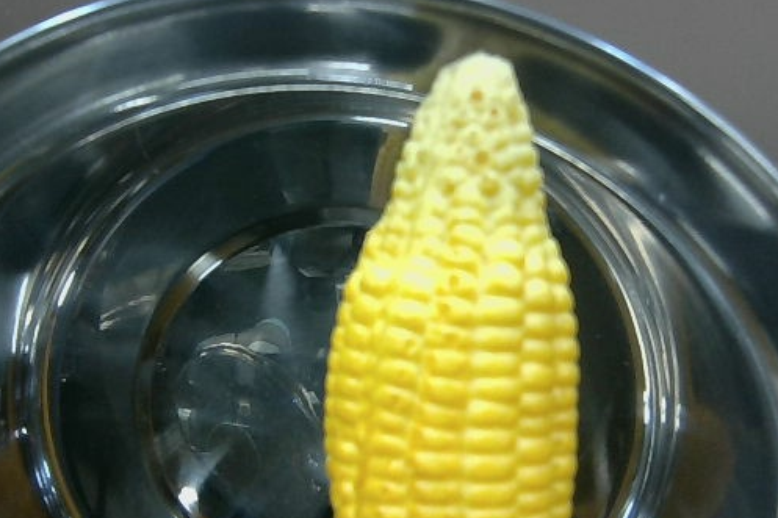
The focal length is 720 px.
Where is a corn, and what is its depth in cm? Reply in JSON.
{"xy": [451, 417], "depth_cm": 10.6}
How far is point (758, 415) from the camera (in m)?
0.159
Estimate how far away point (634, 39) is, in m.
0.252
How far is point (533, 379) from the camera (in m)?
0.107
